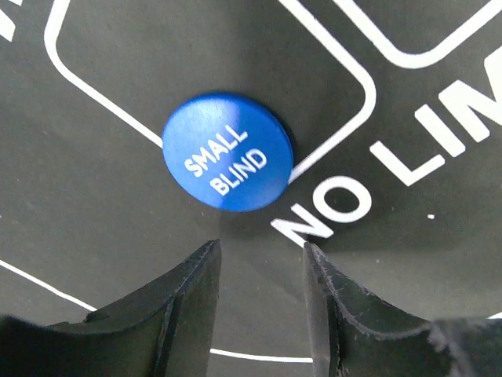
(1) width check, the blue button at (227, 143) vs 10 cm: is it wider
True or false?
Solution: False
